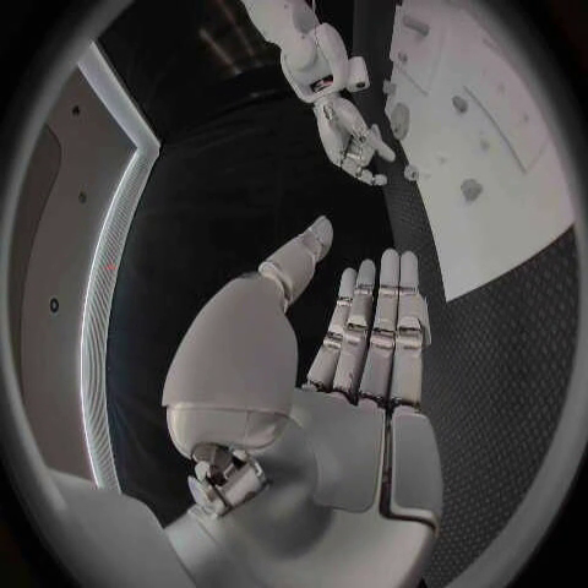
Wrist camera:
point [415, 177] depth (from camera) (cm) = 21.1
